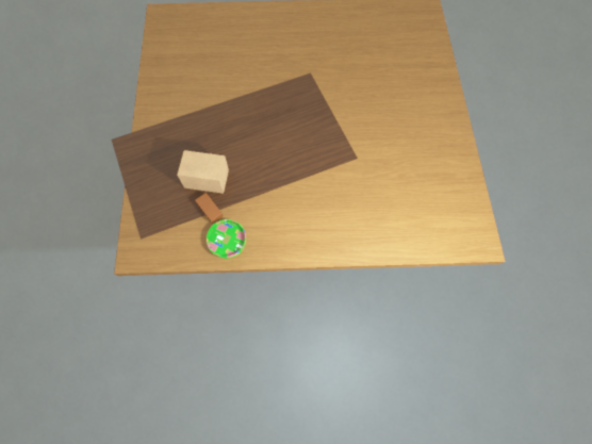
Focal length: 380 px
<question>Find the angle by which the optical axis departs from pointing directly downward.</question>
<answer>roughly 21°</answer>
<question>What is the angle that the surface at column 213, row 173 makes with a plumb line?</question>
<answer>roughly 89°</answer>
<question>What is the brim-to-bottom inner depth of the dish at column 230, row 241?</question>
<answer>roughly 1.2 cm</answer>
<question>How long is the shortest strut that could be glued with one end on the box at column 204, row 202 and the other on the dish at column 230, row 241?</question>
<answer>roughly 0.8 cm</answer>
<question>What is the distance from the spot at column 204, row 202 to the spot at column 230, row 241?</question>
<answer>roughly 11.1 cm</answer>
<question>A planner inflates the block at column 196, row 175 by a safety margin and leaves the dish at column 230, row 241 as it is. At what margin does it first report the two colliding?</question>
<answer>roughly 7.5 cm</answer>
